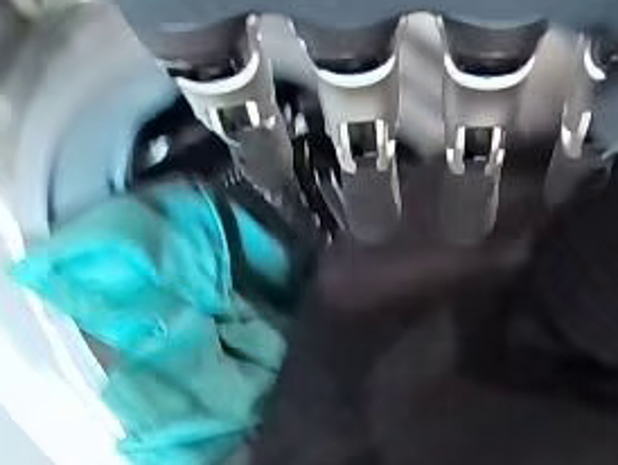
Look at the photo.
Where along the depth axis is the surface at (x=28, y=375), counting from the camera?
approximately 0.476 metres
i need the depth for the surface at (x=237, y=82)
approximately 0.131 metres
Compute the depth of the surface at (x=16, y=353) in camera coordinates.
approximately 0.472 metres
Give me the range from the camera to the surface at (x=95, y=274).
approximately 0.426 metres
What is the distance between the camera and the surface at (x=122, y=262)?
approximately 0.435 metres
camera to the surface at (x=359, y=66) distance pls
approximately 0.124 metres
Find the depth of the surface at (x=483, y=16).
approximately 0.081 metres
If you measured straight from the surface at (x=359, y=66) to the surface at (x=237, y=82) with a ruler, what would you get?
approximately 0.021 metres
